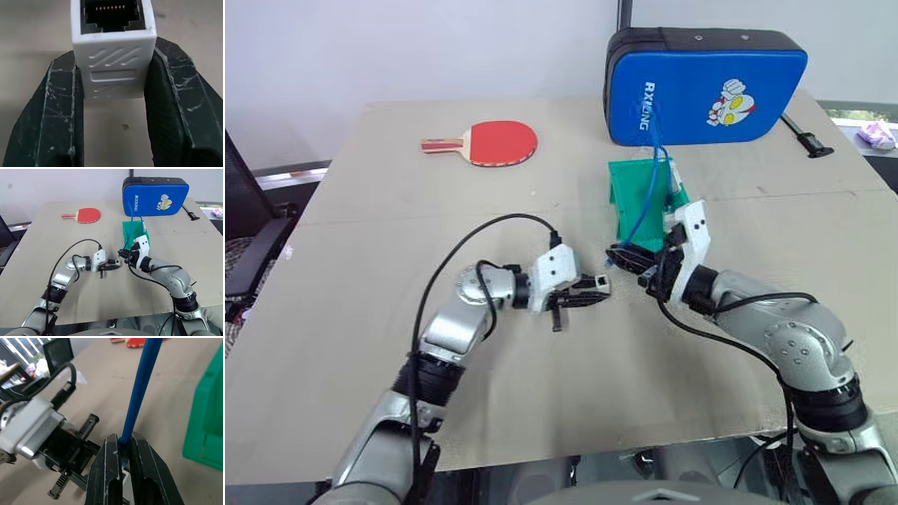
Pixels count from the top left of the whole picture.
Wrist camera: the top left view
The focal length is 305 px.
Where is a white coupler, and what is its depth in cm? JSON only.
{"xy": [112, 36], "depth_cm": 7.6}
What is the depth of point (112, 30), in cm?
8.1
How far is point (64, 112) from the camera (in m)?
0.065
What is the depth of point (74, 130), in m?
0.062
